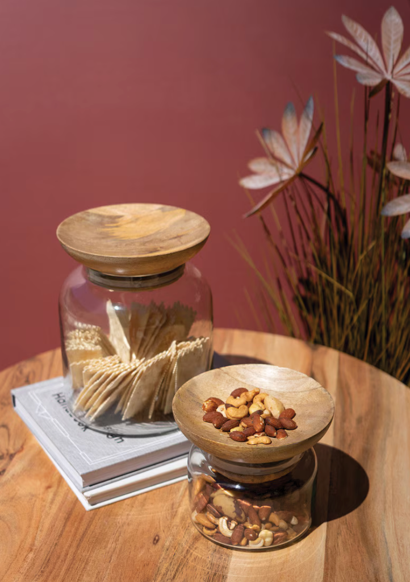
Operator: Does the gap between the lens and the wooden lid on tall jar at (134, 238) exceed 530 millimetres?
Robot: Yes.
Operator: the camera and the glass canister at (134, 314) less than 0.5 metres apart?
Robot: No.
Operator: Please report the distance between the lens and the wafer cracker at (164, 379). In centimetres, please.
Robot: ~101.7 centimetres.
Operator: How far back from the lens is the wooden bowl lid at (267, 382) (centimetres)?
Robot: ~98.4 centimetres.
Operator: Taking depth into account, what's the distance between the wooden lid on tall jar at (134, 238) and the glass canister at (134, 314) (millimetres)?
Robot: ~80 millimetres.
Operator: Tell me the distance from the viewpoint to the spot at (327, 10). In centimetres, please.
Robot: ~147.8 centimetres.
